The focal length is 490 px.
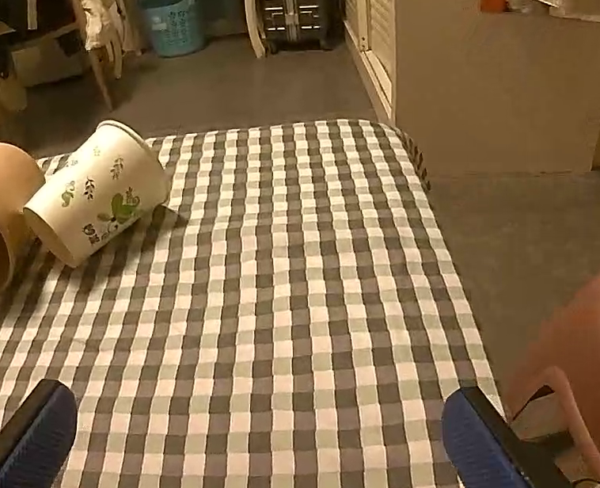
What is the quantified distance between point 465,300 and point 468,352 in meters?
0.04

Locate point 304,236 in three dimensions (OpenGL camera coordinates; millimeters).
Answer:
(3, 5, -297)

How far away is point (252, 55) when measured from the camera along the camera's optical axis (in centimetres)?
216.3

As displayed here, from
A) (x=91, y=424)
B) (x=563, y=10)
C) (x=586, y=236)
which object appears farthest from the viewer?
(x=586, y=236)

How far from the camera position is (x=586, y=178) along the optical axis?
4.044 feet

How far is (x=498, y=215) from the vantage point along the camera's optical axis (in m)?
1.14

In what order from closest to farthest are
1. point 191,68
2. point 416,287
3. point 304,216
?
1. point 416,287
2. point 304,216
3. point 191,68

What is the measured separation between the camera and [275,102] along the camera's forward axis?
173.0 cm

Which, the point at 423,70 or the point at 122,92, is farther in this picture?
the point at 122,92

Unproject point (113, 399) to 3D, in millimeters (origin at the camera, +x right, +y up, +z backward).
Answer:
(-89, -75, -215)

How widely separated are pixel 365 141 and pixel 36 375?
11.59 inches

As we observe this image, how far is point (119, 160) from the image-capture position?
0.945 ft

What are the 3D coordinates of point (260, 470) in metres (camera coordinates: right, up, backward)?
(-0.015, -0.093, -0.186)

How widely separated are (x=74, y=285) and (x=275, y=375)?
0.488ft

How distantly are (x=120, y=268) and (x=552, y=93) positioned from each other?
1.18m

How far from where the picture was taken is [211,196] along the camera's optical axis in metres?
0.34

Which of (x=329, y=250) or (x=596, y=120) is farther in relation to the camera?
(x=596, y=120)

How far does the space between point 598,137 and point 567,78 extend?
23.2 cm

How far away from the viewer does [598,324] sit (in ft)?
1.02

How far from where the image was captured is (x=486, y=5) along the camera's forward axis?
95.9 centimetres

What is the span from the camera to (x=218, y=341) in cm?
24.3

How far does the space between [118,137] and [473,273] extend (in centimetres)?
87.0

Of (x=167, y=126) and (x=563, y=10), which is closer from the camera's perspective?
(x=563, y=10)
